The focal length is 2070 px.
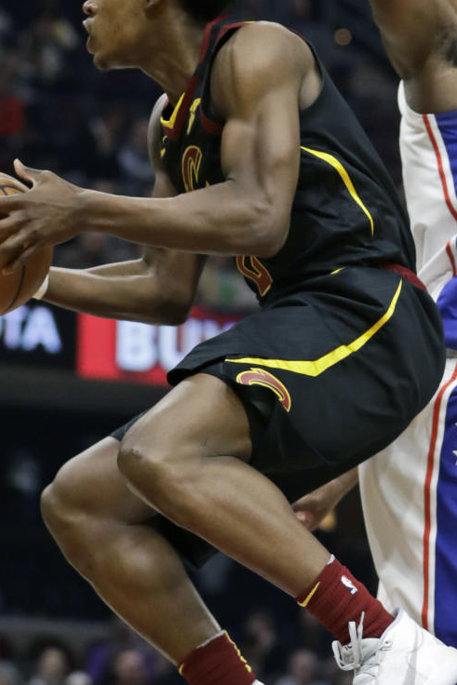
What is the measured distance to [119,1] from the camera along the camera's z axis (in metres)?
4.51

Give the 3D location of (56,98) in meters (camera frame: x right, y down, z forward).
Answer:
(-1.39, -1.98, 16.74)

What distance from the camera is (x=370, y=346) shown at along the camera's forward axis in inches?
168

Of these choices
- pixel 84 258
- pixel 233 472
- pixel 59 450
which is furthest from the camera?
pixel 59 450

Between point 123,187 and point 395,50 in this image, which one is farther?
point 123,187

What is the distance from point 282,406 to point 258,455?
0.40 ft

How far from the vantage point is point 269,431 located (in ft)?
13.7

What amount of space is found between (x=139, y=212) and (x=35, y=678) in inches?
376

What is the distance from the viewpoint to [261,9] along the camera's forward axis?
1887 cm

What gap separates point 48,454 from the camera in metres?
18.3

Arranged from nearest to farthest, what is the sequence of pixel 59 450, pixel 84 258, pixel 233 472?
pixel 233 472, pixel 84 258, pixel 59 450

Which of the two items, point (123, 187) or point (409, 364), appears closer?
point (409, 364)

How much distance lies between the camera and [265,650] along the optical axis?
576 inches

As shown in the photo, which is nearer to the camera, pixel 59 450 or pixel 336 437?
pixel 336 437

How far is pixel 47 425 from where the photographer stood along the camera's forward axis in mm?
18295

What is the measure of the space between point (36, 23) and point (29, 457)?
378 cm

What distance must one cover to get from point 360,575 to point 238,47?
14.5 m

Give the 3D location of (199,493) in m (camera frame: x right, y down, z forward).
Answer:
(-0.06, 0.29, 4.04)

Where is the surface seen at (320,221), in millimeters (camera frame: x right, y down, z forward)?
(195, -258, 4384)

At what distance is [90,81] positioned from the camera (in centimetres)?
1721

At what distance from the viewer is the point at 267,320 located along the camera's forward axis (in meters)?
4.29

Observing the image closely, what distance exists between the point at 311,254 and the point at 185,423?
53cm

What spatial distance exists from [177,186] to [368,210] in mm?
496
